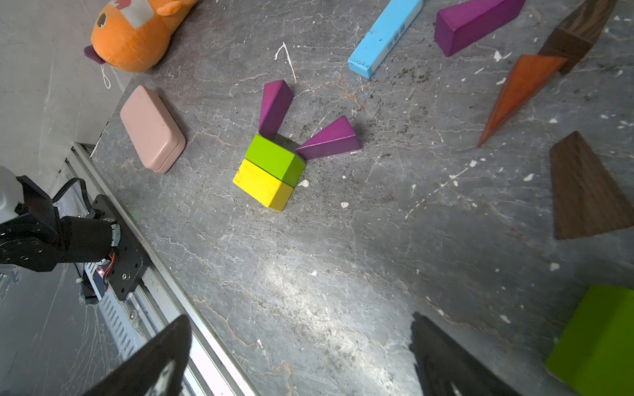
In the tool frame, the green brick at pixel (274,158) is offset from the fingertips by 36 mm left, 17 mm up and 167 mm forward.
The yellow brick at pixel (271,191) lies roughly 151 mm from the fingertips.
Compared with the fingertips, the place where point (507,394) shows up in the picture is lower.
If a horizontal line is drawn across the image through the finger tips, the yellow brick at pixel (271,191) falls above it.
